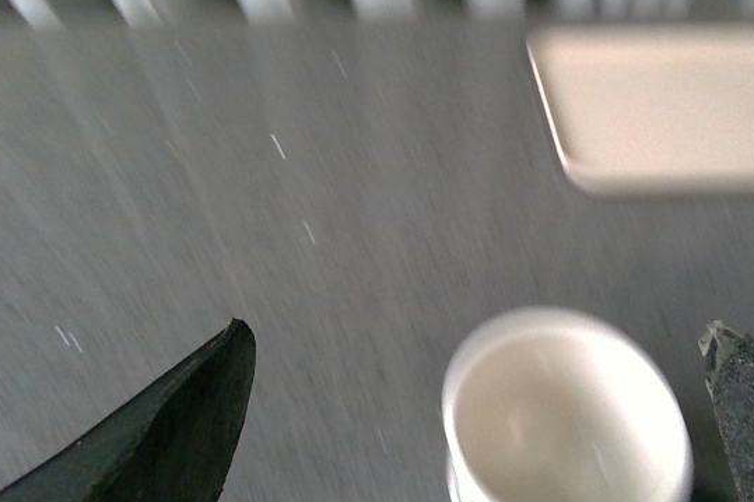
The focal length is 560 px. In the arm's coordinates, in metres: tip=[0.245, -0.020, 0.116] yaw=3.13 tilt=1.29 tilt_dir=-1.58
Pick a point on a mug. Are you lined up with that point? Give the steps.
Mug: at (565, 434)
Going straight down, the gripper lands: below the picture
Error right in the picture ≈ 0.071 m
Error up in the picture ≈ 0.070 m
Picture right, in the arm's axes = (cos(yaw), sin(yaw)) = (cos(3.13), sin(3.13)) = (-1.000, 0.012)
Picture up, in the arm's axes = (-sin(yaw), cos(yaw)) = (-0.012, -1.000)
Move = error right * picture right + error up * picture up = 0.071 * (-1.000, 0.012) + 0.070 * (-0.012, -1.000) = (-0.072, -0.069) m
Goal = tip + move = (0.245, -0.020) + (-0.072, -0.069) = (0.173, -0.089) m
Length of the move = sqrt((-0.072)^2 + (-0.069)^2) = 0.100 m
Lined up (within 0.02 m)? 0.100 >= 0.02, so no
